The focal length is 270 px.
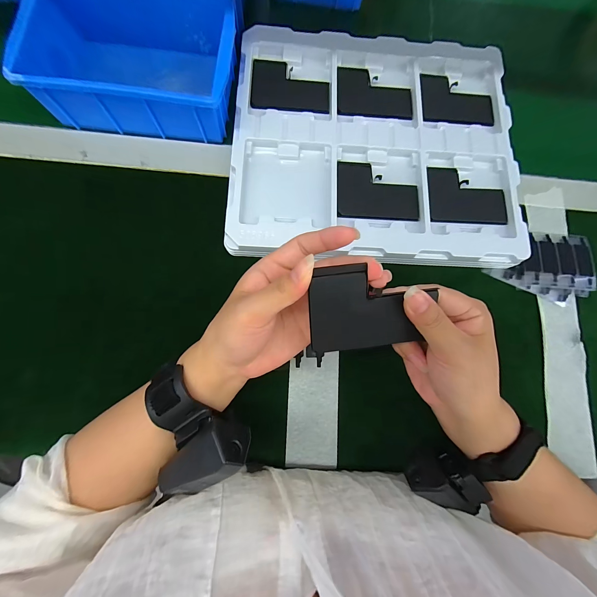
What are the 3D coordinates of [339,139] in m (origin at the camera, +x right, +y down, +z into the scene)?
(0.046, -0.179, 0.305)

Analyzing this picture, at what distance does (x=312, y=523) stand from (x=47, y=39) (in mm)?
538

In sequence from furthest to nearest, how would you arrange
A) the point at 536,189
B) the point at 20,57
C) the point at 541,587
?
the point at 536,189
the point at 20,57
the point at 541,587

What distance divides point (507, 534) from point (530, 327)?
207mm

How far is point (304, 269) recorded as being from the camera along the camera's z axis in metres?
0.165

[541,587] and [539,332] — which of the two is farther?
[539,332]

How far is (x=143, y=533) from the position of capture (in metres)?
0.183

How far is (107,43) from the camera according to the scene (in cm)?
33.7

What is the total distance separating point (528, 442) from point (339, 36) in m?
0.472

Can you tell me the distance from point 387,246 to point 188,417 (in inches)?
9.45

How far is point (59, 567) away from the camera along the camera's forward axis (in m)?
0.176

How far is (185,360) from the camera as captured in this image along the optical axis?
214 mm

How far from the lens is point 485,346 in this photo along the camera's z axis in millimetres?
191

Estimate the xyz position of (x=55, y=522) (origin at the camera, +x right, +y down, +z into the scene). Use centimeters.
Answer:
(-16.3, 15.0, 18.1)

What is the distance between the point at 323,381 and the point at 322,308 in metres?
0.125

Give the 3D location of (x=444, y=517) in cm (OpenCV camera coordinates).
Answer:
(11.6, 17.3, 21.4)

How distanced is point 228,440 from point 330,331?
0.339 feet

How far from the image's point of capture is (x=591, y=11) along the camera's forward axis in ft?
2.652

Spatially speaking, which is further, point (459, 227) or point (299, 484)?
point (459, 227)

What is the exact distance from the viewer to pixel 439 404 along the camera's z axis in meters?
0.215

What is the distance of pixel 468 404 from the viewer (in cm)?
19.4

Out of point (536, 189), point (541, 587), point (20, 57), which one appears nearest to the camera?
point (541, 587)

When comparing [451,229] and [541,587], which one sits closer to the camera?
[541,587]
